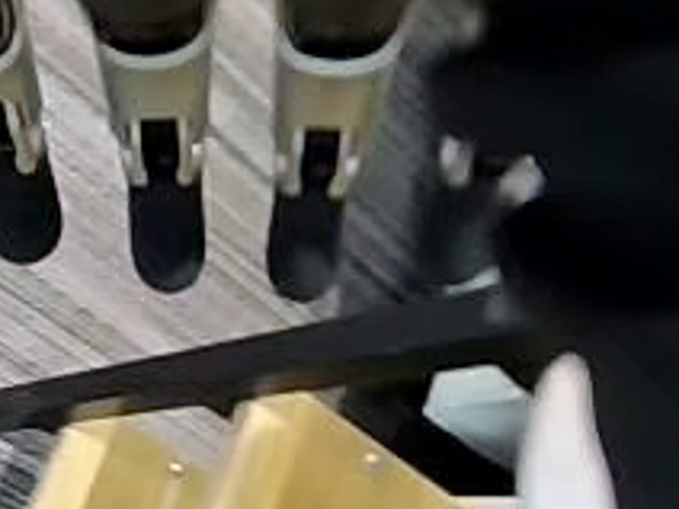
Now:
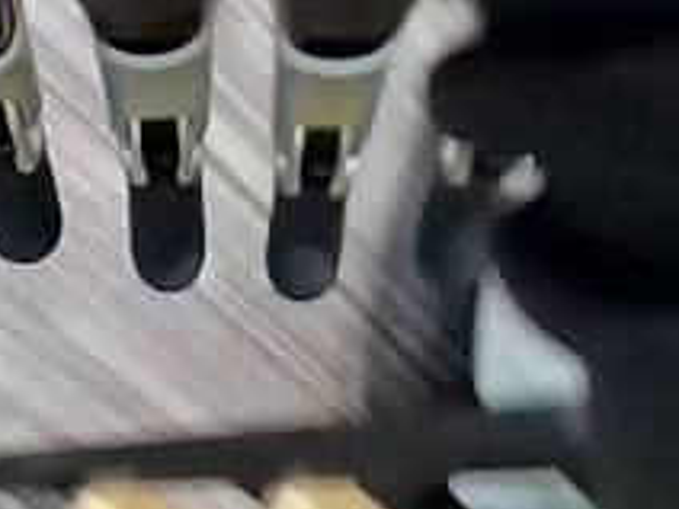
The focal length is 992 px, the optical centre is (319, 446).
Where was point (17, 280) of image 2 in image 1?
out of view
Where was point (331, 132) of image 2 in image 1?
on the gripper
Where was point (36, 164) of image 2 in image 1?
on the gripper
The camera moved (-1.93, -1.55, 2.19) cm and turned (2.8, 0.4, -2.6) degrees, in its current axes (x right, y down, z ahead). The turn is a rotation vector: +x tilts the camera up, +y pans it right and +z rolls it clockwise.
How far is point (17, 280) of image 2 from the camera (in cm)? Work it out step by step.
Same point in image 1: out of view, so can't triangulate
Depth ~ 64.9 cm
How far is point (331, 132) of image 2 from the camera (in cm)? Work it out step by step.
Same point in image 1: it moves with the camera, so can't triangulate
Depth ~ 14.3 cm
